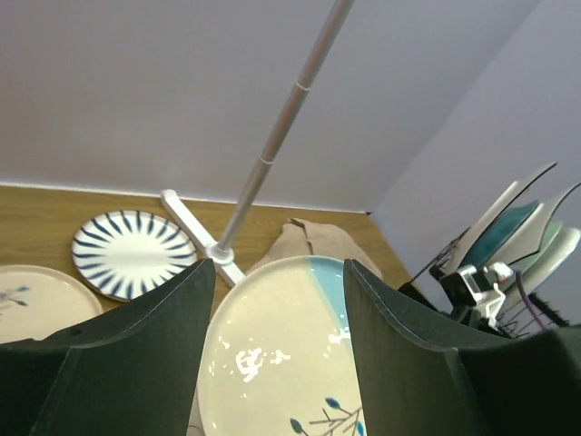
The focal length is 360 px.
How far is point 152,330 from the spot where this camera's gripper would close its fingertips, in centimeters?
7.1

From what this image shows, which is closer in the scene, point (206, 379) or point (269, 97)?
point (206, 379)

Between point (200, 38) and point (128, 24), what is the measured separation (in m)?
0.11

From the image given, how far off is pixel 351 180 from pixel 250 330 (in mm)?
745

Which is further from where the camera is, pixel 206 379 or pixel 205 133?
pixel 205 133

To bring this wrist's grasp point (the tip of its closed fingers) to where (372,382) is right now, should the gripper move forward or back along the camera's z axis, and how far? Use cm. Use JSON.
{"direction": "back", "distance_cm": 5.2}

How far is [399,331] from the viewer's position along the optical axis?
0.241 ft

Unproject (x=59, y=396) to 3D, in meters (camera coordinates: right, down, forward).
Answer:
(-0.037, 0.027, 0.055)

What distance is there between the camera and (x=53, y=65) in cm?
51.8

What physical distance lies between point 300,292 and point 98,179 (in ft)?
1.77

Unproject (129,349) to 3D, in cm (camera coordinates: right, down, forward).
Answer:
(-3.4, 2.6, 7.3)

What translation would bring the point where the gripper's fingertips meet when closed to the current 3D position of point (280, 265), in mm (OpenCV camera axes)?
(-6, 21, 181)

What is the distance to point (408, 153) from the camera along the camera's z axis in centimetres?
100.2

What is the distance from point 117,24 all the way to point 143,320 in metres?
0.57

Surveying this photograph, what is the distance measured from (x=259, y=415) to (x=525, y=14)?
0.99 meters

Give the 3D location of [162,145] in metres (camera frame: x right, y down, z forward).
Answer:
(-0.251, -0.148, 0.684)

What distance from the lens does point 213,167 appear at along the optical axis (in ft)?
2.53

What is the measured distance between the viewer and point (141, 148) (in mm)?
669

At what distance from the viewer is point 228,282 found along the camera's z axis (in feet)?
2.19

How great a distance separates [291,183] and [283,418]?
668 millimetres

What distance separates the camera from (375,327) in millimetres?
92

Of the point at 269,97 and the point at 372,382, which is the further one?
the point at 269,97

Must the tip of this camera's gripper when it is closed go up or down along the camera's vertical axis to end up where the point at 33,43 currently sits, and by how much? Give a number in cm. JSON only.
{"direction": "up", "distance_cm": 26.8}

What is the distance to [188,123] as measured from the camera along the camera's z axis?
670 mm

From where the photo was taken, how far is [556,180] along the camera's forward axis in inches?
29.95

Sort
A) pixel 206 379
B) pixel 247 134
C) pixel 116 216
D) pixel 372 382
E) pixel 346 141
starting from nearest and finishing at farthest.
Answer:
pixel 372 382
pixel 206 379
pixel 116 216
pixel 247 134
pixel 346 141

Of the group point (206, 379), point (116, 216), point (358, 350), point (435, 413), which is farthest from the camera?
point (116, 216)
